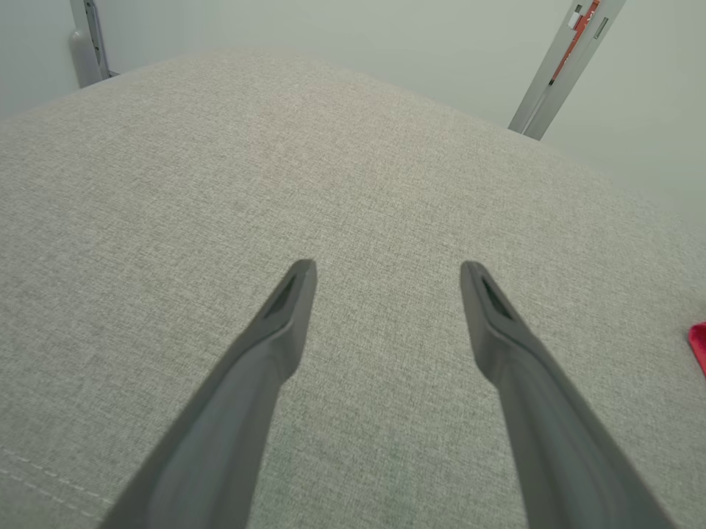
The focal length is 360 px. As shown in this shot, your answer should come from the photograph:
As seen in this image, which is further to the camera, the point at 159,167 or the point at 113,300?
the point at 159,167

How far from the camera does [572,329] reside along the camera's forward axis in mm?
209

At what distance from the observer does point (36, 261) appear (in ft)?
0.600

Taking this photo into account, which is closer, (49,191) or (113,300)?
(113,300)

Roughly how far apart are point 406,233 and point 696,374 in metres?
0.202

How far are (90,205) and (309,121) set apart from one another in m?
0.178

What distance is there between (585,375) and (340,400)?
13.8 cm

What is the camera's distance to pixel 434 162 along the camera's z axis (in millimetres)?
306

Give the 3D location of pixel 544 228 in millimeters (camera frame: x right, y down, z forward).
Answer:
(152, -28, 271)

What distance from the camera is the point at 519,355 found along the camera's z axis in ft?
0.232

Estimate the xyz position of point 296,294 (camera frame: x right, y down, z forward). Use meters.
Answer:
(-0.014, 0.007, 0.090)

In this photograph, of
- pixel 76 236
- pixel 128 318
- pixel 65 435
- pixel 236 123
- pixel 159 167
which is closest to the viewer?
pixel 65 435

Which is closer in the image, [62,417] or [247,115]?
[62,417]

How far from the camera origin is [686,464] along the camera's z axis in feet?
0.555

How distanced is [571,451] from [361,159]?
260mm

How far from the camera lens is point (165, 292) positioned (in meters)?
0.183

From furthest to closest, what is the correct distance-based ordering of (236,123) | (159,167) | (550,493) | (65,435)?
(236,123) → (159,167) → (65,435) → (550,493)

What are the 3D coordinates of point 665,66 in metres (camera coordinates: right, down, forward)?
(0.563, -0.357, 0.570)

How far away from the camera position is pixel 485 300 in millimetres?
85

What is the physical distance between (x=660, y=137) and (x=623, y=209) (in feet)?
1.686

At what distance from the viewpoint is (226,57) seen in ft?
1.304

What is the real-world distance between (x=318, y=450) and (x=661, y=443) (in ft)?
0.587

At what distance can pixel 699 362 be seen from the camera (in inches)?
8.20
